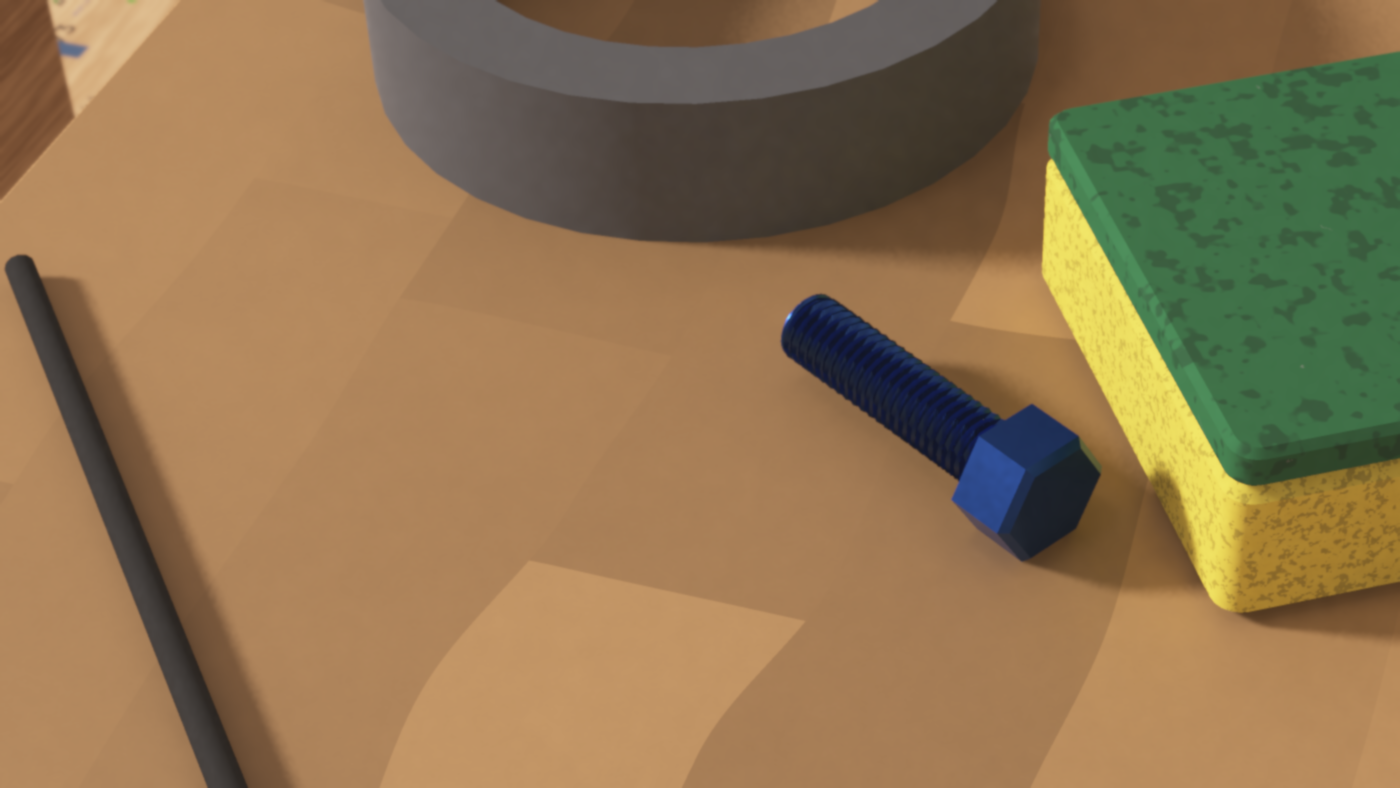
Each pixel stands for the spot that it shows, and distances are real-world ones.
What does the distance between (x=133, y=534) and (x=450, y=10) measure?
0.312 ft

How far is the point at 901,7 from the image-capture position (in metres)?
0.401

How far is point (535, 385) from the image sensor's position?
37.9 cm

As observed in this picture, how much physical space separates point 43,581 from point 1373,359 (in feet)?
0.543

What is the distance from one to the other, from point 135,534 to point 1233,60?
0.597 ft

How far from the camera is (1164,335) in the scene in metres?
0.340

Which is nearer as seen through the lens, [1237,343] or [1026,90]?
[1237,343]

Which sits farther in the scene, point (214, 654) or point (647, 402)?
point (647, 402)

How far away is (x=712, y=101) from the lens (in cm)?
38.6

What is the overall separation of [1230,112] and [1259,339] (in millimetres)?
46

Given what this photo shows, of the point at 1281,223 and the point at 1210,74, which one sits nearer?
the point at 1281,223

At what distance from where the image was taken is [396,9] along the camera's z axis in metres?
0.406

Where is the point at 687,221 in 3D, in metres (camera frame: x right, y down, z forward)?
(-0.002, -0.024, 0.399)

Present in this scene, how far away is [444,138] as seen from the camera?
1.343ft

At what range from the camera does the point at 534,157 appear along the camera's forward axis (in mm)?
399

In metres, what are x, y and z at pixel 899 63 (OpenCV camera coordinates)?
(0.028, -0.046, 0.391)

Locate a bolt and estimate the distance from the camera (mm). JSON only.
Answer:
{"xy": [988, 455], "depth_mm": 344}

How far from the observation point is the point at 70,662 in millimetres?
344
